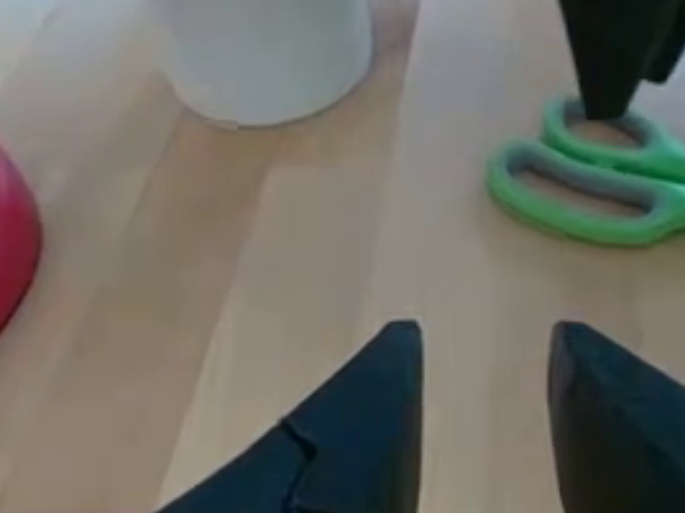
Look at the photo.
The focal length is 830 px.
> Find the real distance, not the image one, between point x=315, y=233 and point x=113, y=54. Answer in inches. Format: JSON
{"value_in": 6.4}
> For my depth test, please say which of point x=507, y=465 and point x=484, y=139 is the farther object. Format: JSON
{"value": "point x=484, y=139"}
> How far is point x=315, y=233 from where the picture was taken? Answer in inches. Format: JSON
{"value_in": 12.4}
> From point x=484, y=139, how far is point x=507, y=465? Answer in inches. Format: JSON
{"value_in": 5.7}
